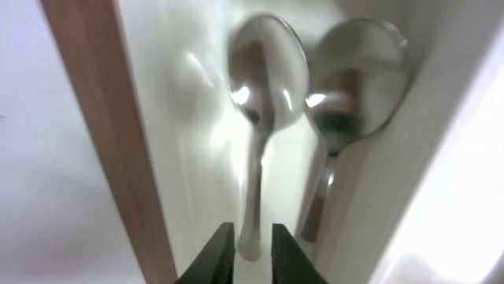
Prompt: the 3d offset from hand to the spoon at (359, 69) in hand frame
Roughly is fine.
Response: right 2 inches, up 2 inches and forward 2 inches

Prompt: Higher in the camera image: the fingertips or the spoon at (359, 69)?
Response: the spoon at (359, 69)

